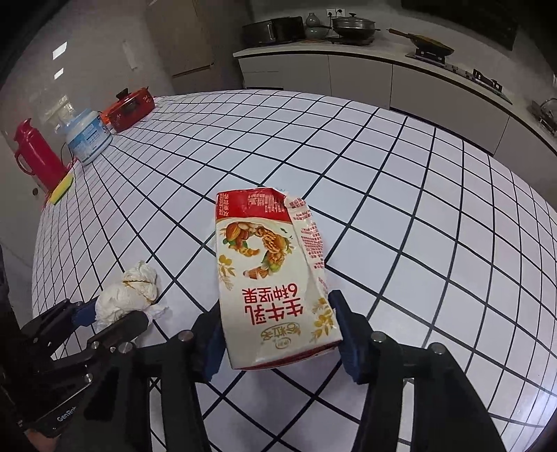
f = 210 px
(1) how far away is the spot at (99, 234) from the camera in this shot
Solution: Roughly 21.7 centimeters.
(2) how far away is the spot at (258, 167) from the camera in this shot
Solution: Roughly 21.3 centimeters.
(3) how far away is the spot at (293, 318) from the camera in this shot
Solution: Roughly 8.8 centimeters.
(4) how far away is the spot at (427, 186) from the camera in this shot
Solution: Roughly 16.6 centimeters.
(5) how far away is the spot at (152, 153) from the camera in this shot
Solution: Roughly 29.5 centimeters.
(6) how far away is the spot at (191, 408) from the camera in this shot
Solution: Roughly 4.2 centimeters.
